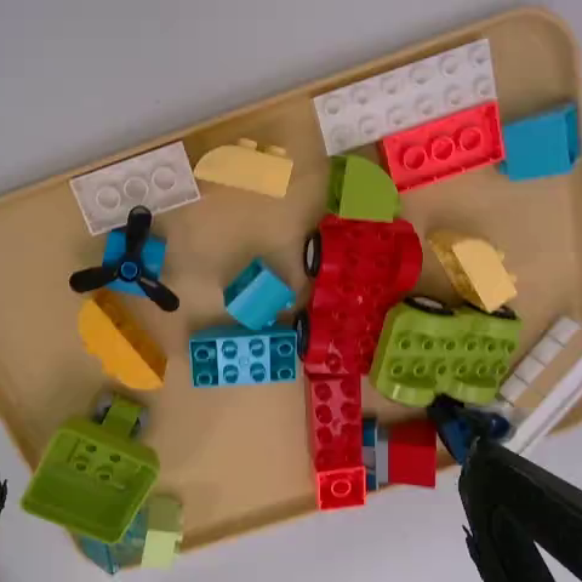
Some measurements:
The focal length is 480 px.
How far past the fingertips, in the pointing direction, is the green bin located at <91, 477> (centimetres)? 14.9 centimetres.
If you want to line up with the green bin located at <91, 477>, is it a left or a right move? Left.
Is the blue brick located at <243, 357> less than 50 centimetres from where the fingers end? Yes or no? Yes.
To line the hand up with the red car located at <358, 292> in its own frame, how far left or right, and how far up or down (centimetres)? 7.3 centimetres right, 4.4 centimetres down.
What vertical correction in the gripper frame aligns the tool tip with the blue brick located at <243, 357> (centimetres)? 8.5 centimetres down.
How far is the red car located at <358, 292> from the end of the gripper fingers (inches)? 7.6 inches.
